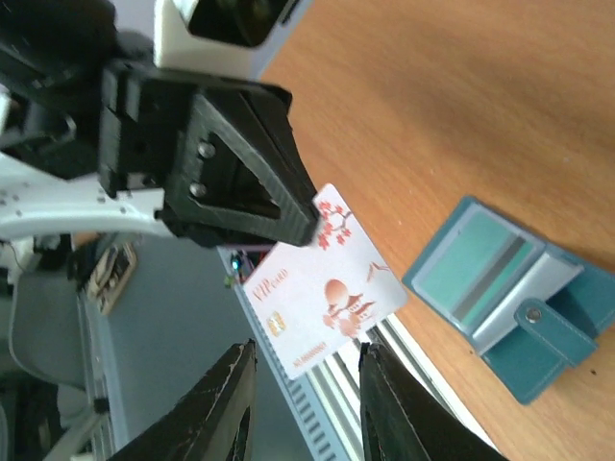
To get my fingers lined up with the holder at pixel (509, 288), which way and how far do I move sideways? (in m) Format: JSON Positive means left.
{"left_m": -0.16}

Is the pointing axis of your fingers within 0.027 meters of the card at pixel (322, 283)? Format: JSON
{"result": true}

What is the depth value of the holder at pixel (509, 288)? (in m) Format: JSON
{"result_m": 0.30}

